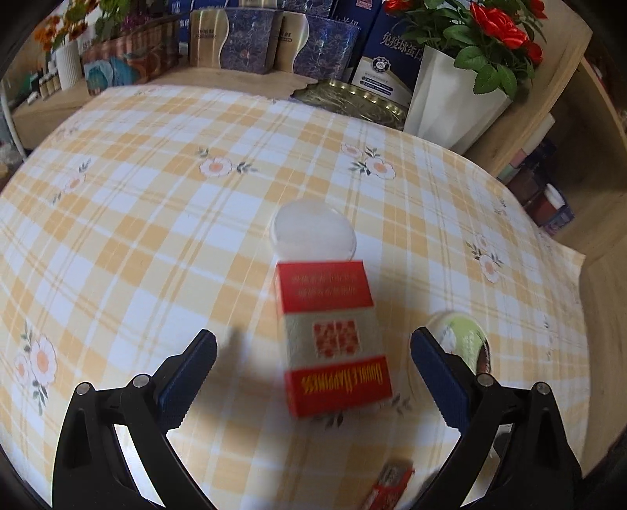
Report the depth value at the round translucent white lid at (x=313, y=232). Somewhere near 0.186 m.
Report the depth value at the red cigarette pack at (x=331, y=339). Somewhere near 0.124 m.
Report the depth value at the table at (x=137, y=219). Somewhere near 0.153 m.
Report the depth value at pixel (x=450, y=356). Somewhere near 0.078 m.
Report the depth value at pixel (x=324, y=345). Somewhere near 0.122 m.
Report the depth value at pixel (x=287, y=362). Somewhere near 0.115 m.
